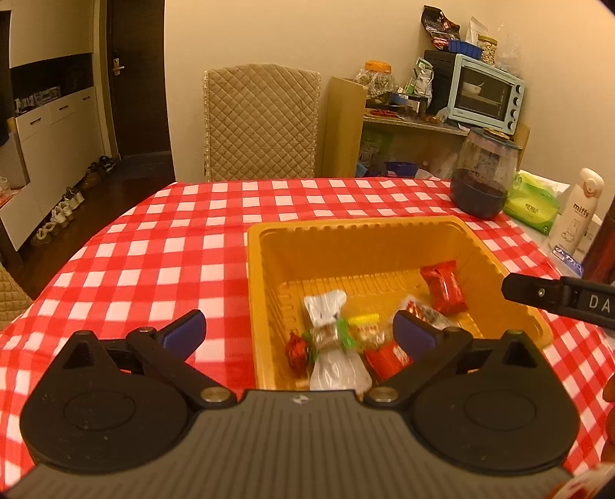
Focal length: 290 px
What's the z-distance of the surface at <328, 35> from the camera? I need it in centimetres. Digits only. 99.9
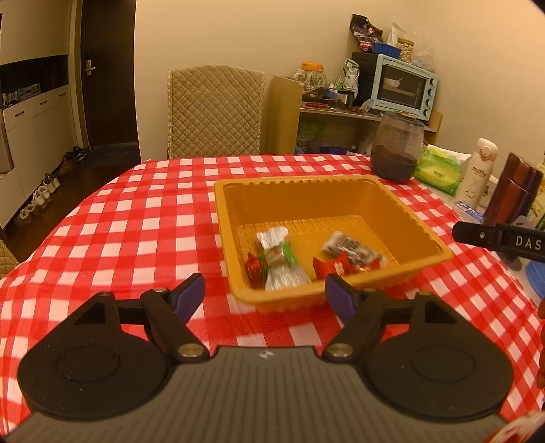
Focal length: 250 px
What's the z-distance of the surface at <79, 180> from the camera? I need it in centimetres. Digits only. 195.2
